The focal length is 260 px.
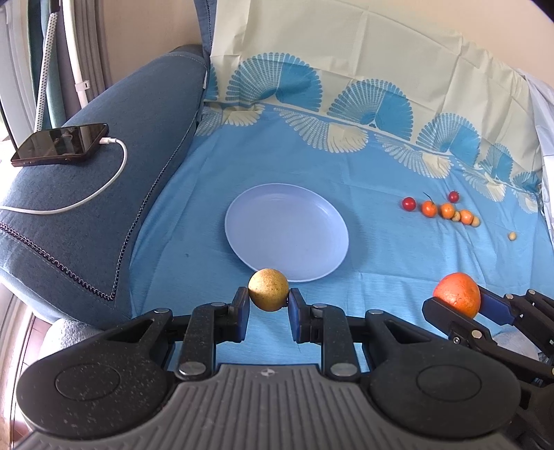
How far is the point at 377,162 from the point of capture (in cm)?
58.1

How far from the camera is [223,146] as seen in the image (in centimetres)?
52.4

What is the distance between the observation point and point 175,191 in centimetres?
42.6

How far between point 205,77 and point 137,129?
328mm

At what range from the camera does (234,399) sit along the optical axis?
0.048 metres

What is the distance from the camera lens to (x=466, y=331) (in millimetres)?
109

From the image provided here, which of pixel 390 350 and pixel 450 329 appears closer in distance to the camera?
pixel 390 350

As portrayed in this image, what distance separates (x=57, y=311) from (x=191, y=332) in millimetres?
229

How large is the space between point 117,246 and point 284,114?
504 millimetres

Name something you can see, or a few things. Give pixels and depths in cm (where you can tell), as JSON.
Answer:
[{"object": "small yellow-brown round fruit", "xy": [268, 289], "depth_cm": 14.2}, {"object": "phone", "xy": [60, 143], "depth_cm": 23.8}, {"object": "pale blue plate", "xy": [270, 211], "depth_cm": 42.7}, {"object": "white charging cable", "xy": [104, 187]}, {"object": "orange", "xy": [458, 294], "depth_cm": 12.9}]

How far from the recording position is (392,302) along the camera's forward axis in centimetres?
35.3

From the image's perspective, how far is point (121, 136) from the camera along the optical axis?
11.95 inches

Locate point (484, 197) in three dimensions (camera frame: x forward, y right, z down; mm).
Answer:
(579, 653, -105)

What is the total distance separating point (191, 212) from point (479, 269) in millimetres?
588

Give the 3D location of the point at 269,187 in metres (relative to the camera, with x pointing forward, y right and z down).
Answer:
(0.443, 0.000, -0.077)

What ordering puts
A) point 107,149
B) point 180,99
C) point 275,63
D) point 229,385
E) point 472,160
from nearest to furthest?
1. point 229,385
2. point 107,149
3. point 180,99
4. point 275,63
5. point 472,160

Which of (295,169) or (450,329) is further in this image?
(295,169)

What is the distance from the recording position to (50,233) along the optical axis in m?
0.191
